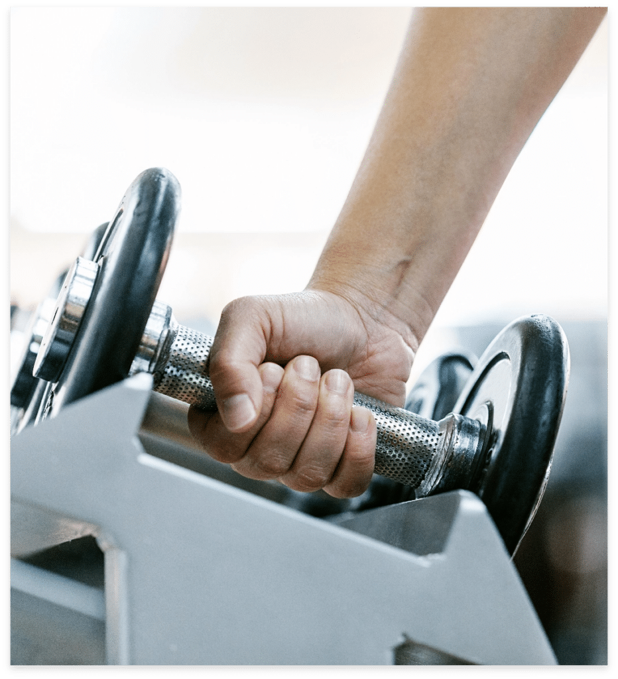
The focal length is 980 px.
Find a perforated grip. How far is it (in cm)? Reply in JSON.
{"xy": [394, 423], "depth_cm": 50.5}
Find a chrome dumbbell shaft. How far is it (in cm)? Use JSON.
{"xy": [190, 384], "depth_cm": 48.3}
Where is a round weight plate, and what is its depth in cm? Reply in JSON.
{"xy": [121, 288], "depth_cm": 40.7}
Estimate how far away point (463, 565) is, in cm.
37.5
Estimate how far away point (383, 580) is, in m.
0.372
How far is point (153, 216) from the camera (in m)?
0.418
